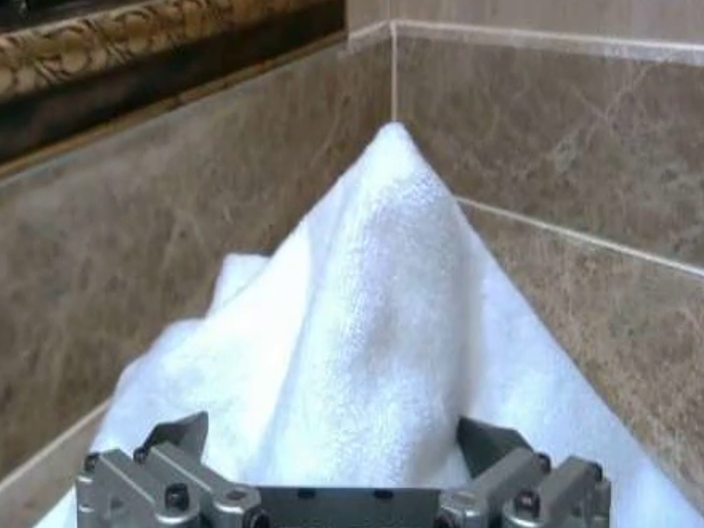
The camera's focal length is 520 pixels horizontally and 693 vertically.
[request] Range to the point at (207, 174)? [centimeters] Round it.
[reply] 31 centimeters, roughly.
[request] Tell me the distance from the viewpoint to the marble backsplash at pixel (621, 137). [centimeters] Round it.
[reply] 39 centimeters from the camera.
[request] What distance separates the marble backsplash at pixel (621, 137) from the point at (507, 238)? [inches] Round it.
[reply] Looks like 4 inches.
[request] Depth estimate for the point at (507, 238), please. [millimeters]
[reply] Looks like 436 millimeters.
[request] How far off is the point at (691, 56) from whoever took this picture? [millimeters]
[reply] The point at (691, 56) sits about 359 millimeters away.
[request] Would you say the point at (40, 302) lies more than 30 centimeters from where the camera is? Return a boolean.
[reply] False
